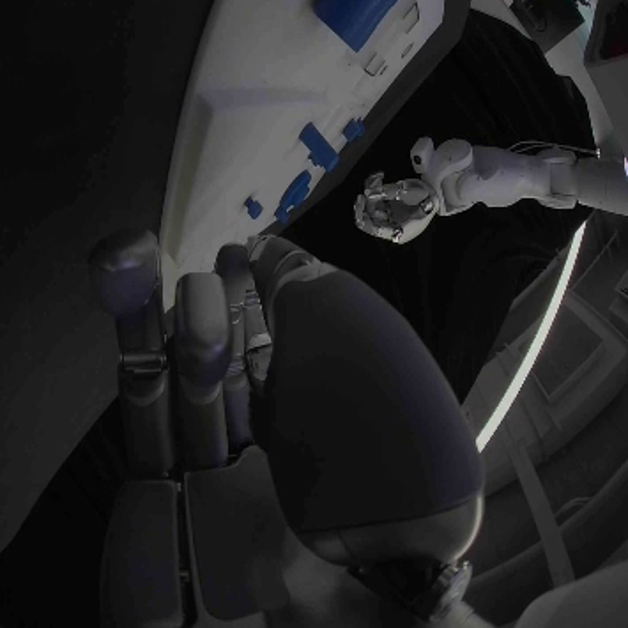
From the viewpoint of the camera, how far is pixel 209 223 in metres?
0.159

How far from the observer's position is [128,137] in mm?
71

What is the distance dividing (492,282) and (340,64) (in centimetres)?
120.9

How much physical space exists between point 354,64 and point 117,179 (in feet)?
0.692

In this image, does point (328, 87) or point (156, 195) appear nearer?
point (156, 195)

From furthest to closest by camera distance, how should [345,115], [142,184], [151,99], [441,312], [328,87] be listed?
[441,312] > [345,115] > [328,87] > [142,184] > [151,99]

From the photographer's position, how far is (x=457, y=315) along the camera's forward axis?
95.7 centimetres

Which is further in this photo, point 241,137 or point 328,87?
point 328,87

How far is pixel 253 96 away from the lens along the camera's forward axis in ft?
0.351

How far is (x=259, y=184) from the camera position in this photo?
0.194 m

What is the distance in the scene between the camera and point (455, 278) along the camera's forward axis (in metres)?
0.913

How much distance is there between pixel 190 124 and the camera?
0.293ft

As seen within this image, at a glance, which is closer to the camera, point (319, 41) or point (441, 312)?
point (319, 41)

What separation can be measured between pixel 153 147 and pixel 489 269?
4.223ft

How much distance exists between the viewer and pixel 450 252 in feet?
2.920

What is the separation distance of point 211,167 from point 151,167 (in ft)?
0.106

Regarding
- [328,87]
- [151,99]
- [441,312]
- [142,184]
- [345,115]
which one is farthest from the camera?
[441,312]

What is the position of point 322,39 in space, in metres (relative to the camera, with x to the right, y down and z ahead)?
(0.007, -0.140, 0.113)

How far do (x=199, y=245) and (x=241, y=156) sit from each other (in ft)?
0.228

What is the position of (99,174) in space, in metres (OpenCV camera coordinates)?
(-0.089, -0.046, 0.068)

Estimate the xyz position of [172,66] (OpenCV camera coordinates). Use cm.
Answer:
(-5.6, -7.8, 6.4)

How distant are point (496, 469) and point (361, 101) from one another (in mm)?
3682

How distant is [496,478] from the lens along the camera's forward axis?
2.387 meters
